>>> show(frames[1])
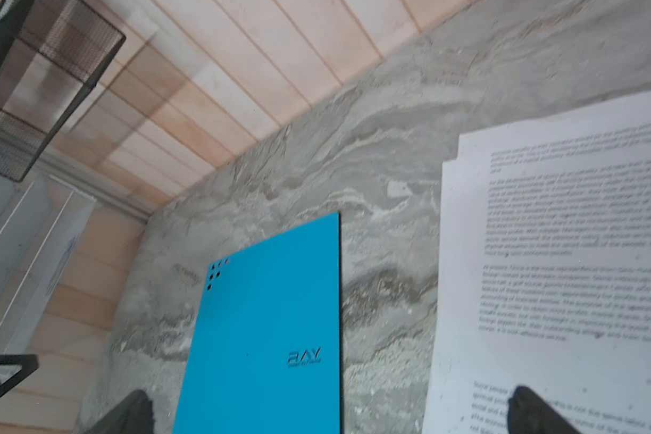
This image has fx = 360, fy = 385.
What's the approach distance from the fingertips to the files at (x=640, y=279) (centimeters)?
11.1 cm
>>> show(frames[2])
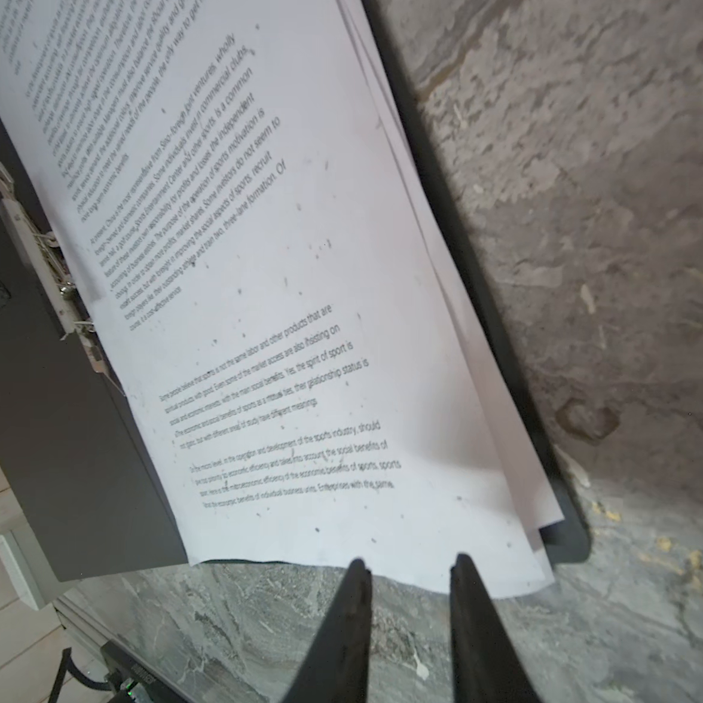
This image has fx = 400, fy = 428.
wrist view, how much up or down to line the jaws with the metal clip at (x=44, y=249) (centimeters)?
3.4 cm up
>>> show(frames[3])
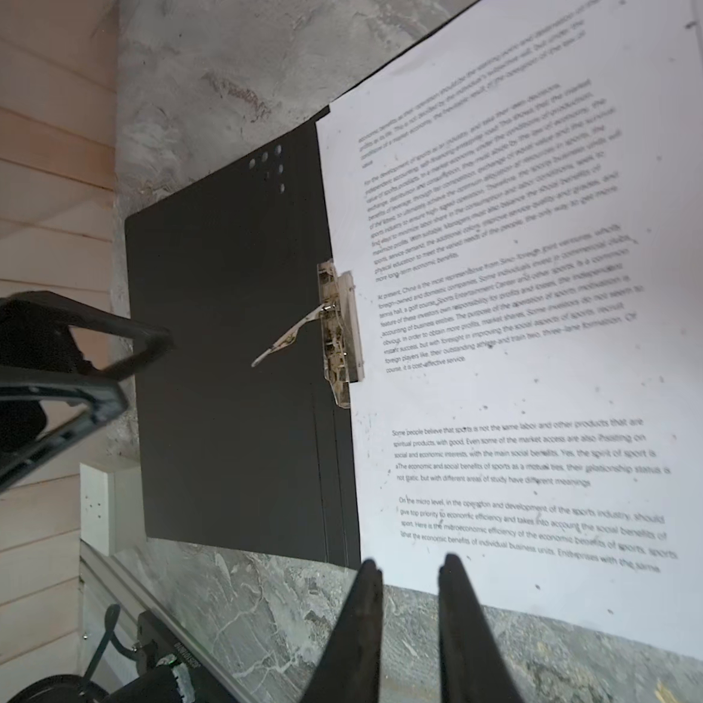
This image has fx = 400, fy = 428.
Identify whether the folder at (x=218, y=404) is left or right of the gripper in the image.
left
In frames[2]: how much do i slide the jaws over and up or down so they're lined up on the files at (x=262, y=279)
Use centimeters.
4.9 cm left, then 4.5 cm up
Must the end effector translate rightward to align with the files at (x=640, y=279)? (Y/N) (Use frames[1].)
Y
